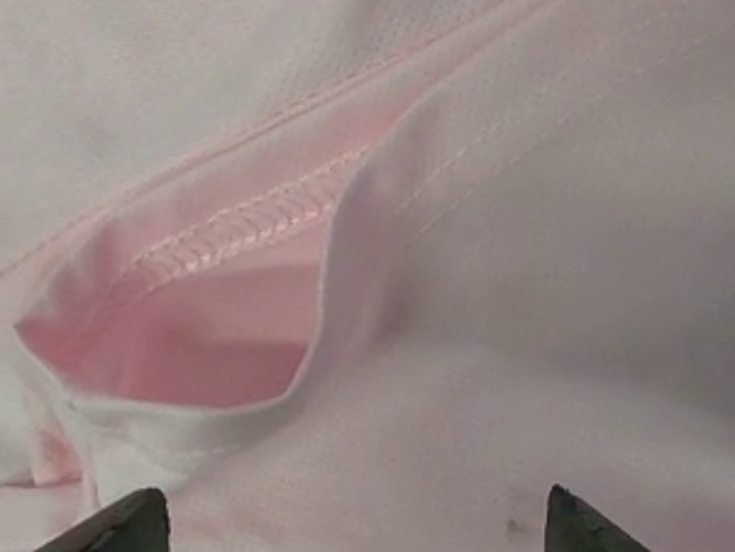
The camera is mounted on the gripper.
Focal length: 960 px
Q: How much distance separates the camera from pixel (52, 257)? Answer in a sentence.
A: From where the picture was taken, pixel (52, 257) is about 200 mm away.
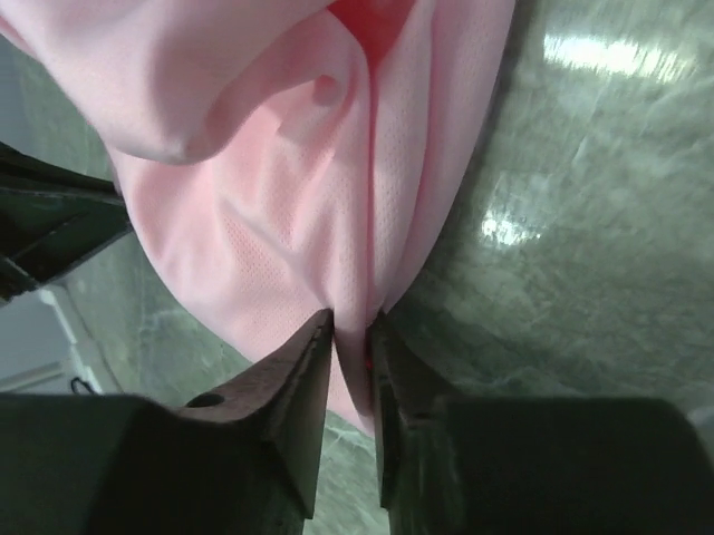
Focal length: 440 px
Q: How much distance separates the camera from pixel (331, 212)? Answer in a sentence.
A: From where the picture was taken, pixel (331, 212) is about 124 mm away.
